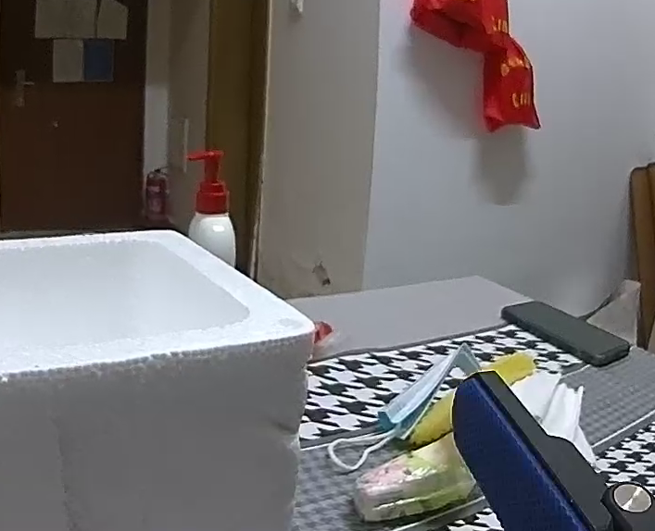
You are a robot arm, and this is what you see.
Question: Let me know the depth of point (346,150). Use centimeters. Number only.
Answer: 172.2

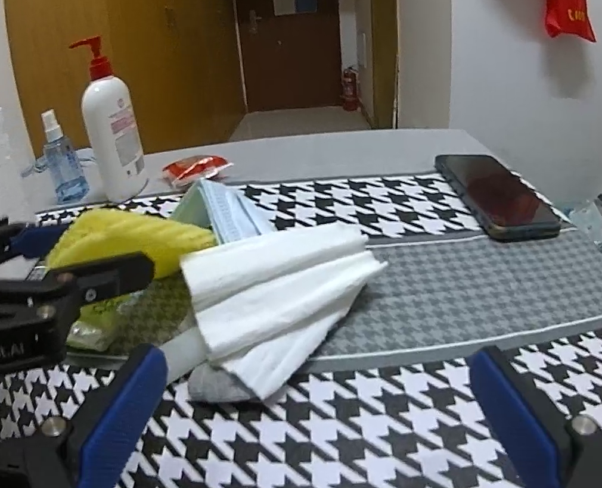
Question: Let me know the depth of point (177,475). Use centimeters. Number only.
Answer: 14.1

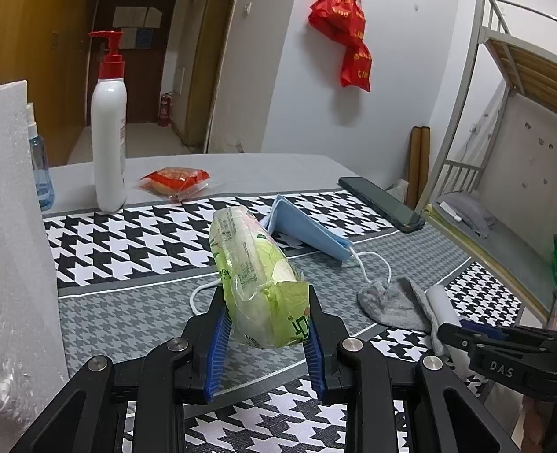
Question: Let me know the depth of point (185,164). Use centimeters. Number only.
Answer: 42.1

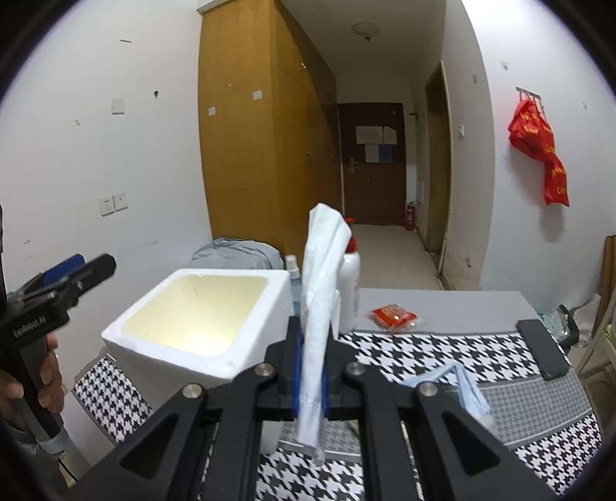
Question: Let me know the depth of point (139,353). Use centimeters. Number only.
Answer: 15.7

